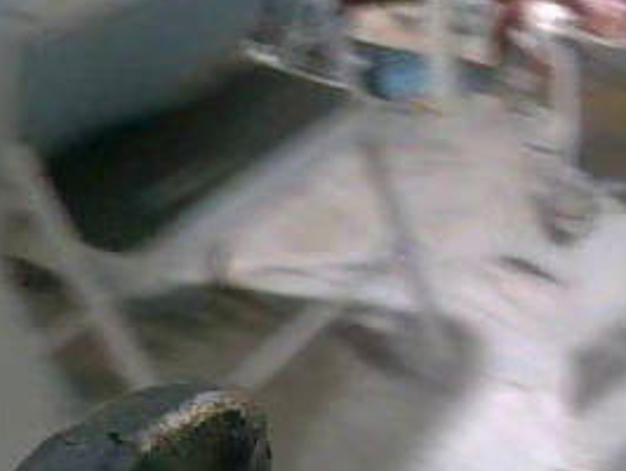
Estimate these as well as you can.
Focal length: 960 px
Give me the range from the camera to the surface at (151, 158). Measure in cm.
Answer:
94.9 centimetres.
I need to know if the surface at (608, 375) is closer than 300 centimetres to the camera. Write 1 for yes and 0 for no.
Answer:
1
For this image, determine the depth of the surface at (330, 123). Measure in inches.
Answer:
39.3 inches.
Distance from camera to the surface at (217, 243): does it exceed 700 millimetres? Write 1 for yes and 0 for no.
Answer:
1
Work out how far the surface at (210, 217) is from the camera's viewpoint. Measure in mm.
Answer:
885 millimetres.
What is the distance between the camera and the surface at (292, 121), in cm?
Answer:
100.0 centimetres.
